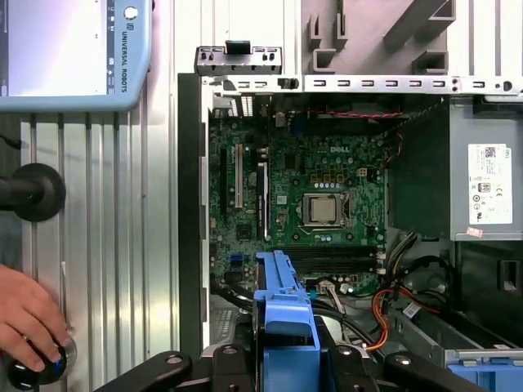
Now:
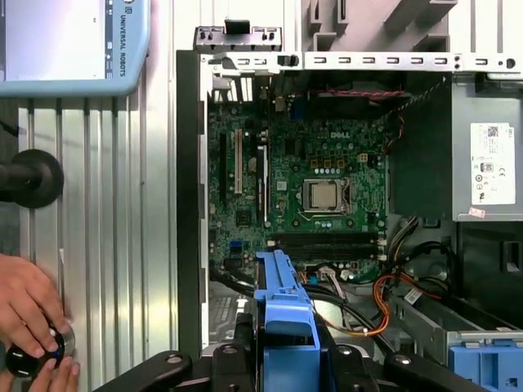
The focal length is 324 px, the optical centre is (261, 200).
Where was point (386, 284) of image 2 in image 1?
[385, 297]
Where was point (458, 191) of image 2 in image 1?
[456, 211]
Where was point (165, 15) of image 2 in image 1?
[166, 30]
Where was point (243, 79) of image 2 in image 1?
[243, 98]
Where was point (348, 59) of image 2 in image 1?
[347, 82]
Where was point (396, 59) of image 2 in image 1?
[395, 82]
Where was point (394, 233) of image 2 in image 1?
[393, 246]
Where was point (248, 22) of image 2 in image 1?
[248, 43]
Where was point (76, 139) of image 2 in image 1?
[78, 153]
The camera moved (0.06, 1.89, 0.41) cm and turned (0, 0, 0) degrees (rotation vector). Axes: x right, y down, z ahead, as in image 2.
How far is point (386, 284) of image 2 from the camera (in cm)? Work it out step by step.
In image 1: (385, 297)
Lens distortion: small
Corrected for the turn = (385, 297) rotated by (0, 0, 0) degrees = (385, 297)
Disparity in y = 297 − 284 = 13 px
Pixels from centre = 297 − 200 = 97 px
Depth = (focal length × move down − pixels from centre × move ahead) / disparity = (324 × 1.89 − 97 × 0.41) / 13 = (612.36 − 39.77) / 13 = 572.59 / 13 = 44.0 cm
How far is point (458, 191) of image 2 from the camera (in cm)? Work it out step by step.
In image 1: (456, 211)
Lens distortion: small
Corrected for the turn = (456, 211) rotated by (0, 0, 0) degrees = (456, 211)
Disparity in y = 211 − 191 = 20 px
Pixels from centre = 211 − 200 = 11 px
Depth = (focal length × move down − pixels from centre × move ahead) / disparity = (324 × 1.89 − 11 × 0.41) / 20 = (612.36 − 4.51) / 20 = 607.85 / 20 = 30.4 cm
